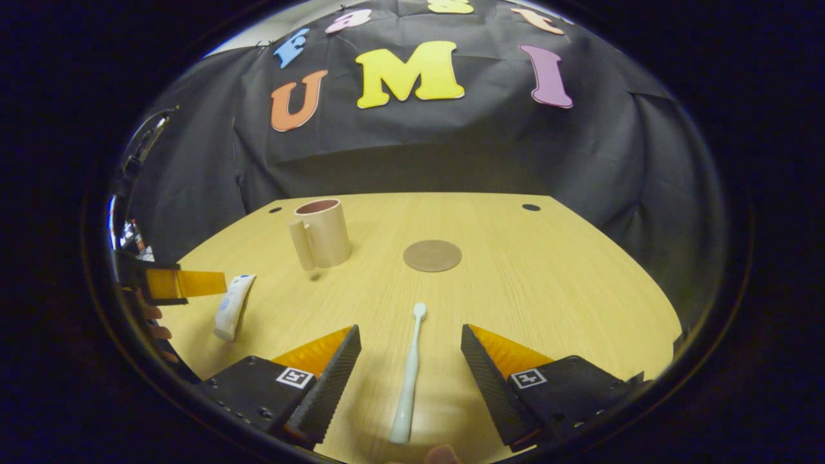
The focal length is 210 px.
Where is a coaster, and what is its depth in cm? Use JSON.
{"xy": [433, 254], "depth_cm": 32.7}
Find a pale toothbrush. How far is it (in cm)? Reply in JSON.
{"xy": [408, 377], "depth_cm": 13.3}
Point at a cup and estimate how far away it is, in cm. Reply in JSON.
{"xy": [321, 233], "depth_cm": 27.6}
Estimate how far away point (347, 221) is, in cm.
49.1
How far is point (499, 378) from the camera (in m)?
0.07
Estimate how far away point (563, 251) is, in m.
0.30
